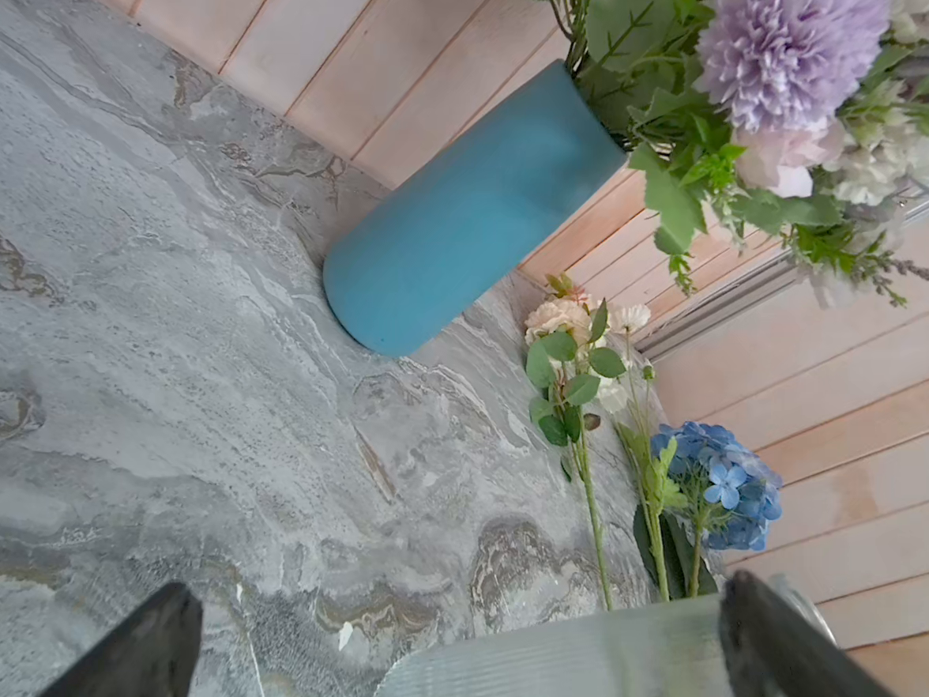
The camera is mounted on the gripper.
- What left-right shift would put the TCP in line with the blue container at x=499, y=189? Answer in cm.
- Right 3.0 centimetres.
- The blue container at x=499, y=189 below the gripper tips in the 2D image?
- No.
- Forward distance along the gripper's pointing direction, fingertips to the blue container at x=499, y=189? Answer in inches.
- Approximately 9.8 inches.
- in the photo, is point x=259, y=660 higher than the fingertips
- No.
